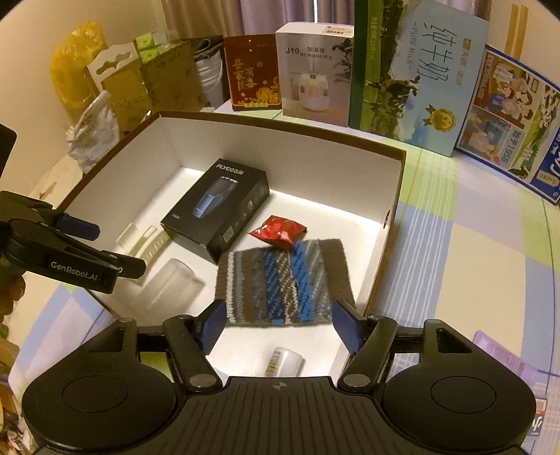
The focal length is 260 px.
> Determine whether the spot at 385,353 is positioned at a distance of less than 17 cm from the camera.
yes
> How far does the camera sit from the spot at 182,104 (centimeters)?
107.0 cm
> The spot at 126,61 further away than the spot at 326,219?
yes
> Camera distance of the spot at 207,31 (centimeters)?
119.1 cm
